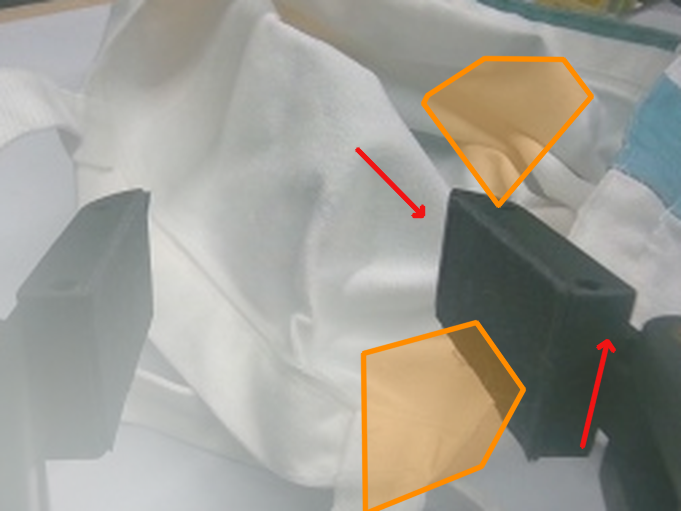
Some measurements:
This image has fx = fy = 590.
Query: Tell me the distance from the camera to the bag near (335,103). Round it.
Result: About 19 cm.
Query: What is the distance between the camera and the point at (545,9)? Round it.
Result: About 32 cm.
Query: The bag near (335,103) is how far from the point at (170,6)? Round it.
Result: About 11 cm.
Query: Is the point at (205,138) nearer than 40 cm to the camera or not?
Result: Yes.
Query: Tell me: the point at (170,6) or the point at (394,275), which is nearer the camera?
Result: The point at (394,275).
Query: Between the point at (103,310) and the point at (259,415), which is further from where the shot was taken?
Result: The point at (259,415).
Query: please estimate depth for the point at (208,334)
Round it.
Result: About 19 cm.
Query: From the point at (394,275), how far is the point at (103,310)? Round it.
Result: About 13 cm.
